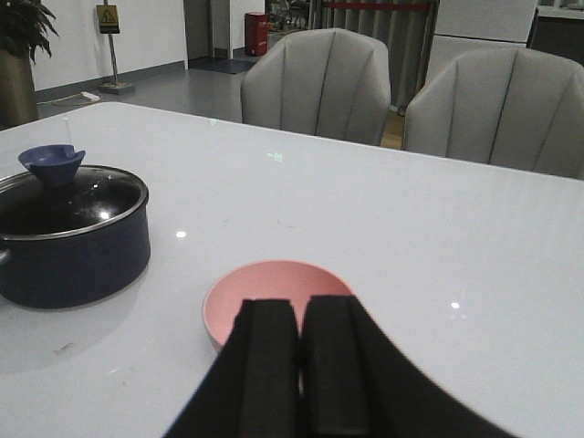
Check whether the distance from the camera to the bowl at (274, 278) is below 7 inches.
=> nope
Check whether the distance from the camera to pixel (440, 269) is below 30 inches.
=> yep
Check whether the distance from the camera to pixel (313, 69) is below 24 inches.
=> nope
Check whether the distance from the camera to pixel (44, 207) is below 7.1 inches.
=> nope
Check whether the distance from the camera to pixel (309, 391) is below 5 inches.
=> yep
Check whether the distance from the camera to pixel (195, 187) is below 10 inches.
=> nope
